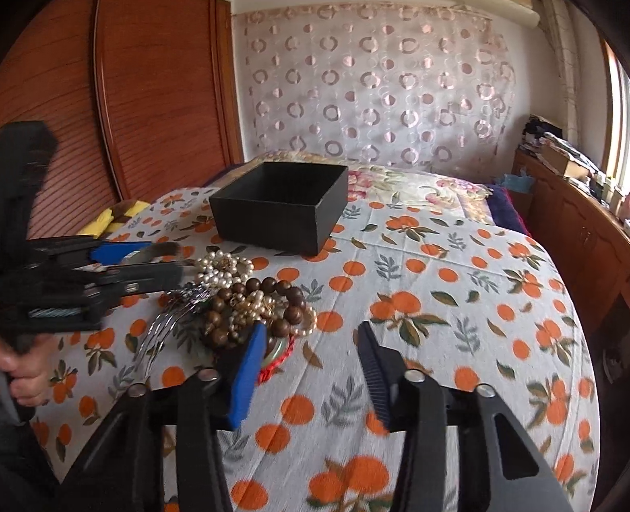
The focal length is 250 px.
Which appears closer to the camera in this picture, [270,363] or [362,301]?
[270,363]

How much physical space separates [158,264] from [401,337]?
0.579 feet

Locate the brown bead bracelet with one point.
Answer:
[268,301]

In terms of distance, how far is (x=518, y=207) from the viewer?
1.293 meters

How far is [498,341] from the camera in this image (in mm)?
155

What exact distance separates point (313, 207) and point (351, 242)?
73 mm

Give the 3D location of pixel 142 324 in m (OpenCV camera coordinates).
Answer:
(-0.161, 0.063, 0.185)

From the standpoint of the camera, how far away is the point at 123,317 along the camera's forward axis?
0.190m

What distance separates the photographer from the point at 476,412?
55 millimetres

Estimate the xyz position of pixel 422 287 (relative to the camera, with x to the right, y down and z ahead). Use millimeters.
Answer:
(99, 28, 210)

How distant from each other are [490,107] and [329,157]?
150.9cm

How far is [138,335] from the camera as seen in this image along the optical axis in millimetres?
175

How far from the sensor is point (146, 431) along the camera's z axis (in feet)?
0.137

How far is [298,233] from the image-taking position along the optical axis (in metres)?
0.237

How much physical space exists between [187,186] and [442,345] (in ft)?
4.051

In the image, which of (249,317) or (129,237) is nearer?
(249,317)

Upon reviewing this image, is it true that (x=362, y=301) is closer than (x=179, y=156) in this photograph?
Yes

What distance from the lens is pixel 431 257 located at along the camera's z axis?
244mm
